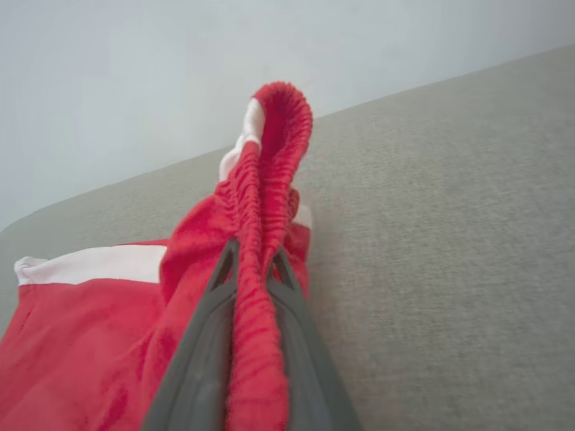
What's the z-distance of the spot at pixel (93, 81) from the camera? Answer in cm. Approx. 52.2 centimetres.
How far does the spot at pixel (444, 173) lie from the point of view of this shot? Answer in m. Approx. 0.200 metres.
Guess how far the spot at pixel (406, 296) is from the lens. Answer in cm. Approx. 14.5 centimetres.
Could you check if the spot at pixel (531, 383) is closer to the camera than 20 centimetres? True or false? True.
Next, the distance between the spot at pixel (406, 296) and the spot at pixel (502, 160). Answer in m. Approx. 0.115 metres.
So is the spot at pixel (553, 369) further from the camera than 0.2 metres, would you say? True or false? False.
